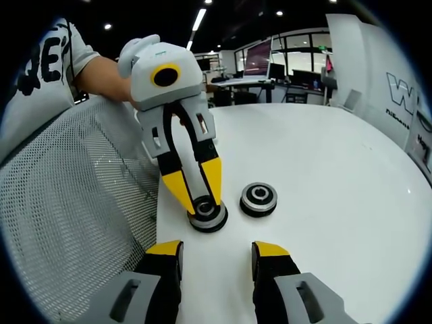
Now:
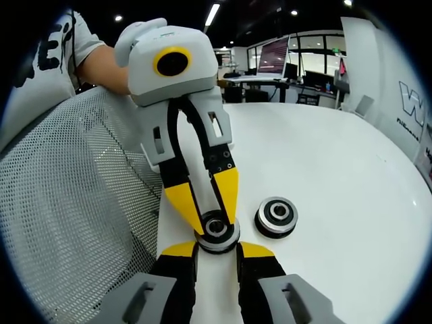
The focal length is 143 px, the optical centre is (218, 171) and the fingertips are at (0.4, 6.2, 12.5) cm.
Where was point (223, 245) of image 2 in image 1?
[211, 223]
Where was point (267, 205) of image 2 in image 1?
[249, 189]
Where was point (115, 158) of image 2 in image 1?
[112, 162]
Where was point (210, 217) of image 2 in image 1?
[200, 201]
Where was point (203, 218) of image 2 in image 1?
[194, 202]
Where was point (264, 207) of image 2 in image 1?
[246, 190]
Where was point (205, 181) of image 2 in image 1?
[196, 172]
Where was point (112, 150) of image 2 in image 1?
[110, 155]
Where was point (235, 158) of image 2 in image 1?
[218, 150]
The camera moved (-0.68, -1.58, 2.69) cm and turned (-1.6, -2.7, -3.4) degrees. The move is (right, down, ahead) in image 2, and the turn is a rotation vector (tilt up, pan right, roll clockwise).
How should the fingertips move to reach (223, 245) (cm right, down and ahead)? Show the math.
In image 1: (211, 223)
Lens distortion: too large to triangulate
Estimated depth ≈ 11.0 cm
Right of the camera ≈ 0.4 cm
Down from the camera ≈ 6.3 cm
From the fingertips = (right, down, depth) - fingertips = (0.4, 6.3, 11.0) - (0.4, 6.2, 12.5) = (0.0, 0.1, -1.5) cm
Between the fingers? yes
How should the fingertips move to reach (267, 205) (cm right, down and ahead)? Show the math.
In image 1: (249, 189)
Lens distortion: too large to triangulate
Estimated depth ≈ 13.6 cm
Right of the camera ≈ 5.0 cm
Down from the camera ≈ 3.5 cm
From the fingertips = (right, down, depth) - fingertips = (5.0, 3.5, 13.6) - (0.4, 6.2, 12.5) = (4.6, -2.7, 1.1) cm
Between the fingers? no
